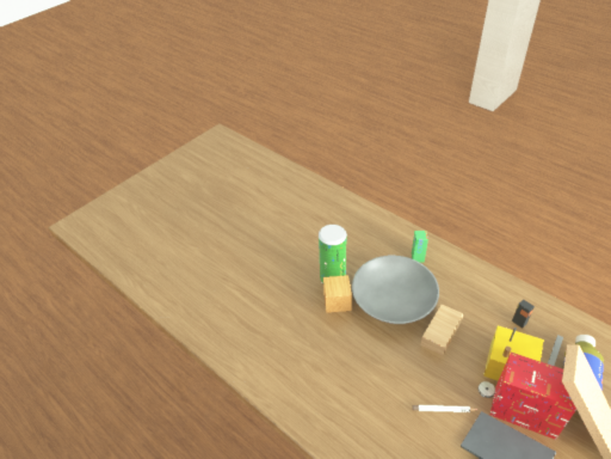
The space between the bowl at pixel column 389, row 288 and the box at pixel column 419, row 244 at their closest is 2.2 centimeters.
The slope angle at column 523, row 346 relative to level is 0 degrees.
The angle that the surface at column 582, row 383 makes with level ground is 57 degrees.
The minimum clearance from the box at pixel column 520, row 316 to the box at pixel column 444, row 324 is 9.4 centimeters.
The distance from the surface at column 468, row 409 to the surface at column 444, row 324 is 15.6 centimeters.
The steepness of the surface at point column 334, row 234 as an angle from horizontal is 1 degree.
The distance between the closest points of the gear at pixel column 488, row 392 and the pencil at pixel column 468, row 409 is 2.8 centimeters.
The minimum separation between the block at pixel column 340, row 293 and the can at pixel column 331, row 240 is 0.9 centimeters.
